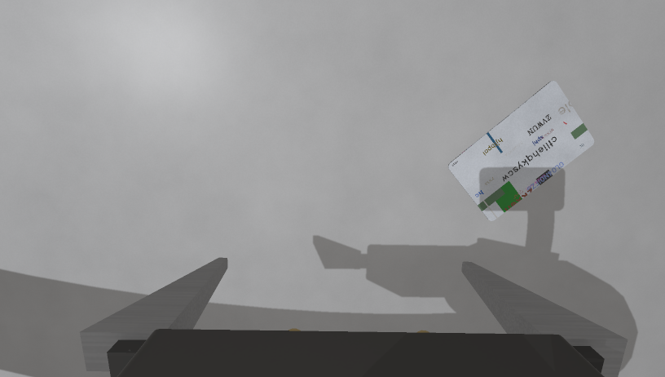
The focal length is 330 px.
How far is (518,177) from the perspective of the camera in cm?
22.5

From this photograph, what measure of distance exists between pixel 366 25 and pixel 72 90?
0.187m

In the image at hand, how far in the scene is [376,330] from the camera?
0.250 m

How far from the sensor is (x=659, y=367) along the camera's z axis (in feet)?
0.871

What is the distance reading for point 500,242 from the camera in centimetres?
23.6

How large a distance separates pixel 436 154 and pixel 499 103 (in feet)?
0.168

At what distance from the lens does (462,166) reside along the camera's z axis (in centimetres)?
22.2

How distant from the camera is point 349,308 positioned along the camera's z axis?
0.803 ft

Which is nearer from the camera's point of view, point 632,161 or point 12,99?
point 12,99

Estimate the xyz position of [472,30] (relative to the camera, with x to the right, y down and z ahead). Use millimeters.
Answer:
(87, -97, 203)

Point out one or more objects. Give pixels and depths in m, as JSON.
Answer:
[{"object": "card", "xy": [521, 152], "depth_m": 0.221}]

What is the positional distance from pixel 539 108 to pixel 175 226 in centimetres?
25.7

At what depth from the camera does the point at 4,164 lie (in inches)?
8.39

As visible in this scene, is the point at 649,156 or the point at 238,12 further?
the point at 649,156

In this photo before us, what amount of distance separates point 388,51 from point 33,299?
30.3 centimetres

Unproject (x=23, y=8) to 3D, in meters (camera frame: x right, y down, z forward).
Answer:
(-0.183, -0.106, 0.193)

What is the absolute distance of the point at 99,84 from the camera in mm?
204
